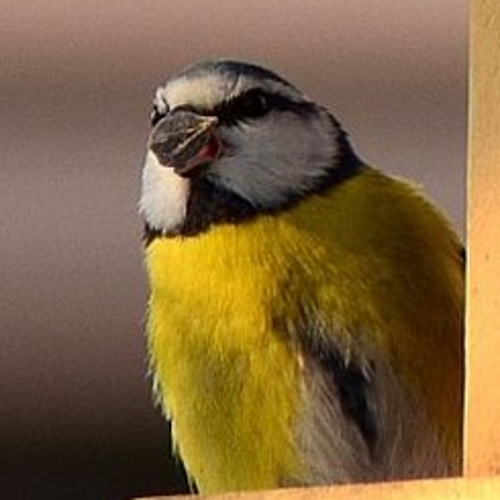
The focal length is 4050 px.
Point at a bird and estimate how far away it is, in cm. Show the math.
Pixel: (294, 292)
Edges: (201, 64), (368, 480)
Size in the image = sqrt((368 - 201)^2 + (480 - 64)^2) = 448 px
True size: about 7.2 cm
Depth = focal length * true size / size in the image = 4050 * 7.2 / 448 = 65.1 cm
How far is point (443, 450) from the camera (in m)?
0.647
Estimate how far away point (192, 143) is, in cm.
66.1
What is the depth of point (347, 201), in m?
0.670
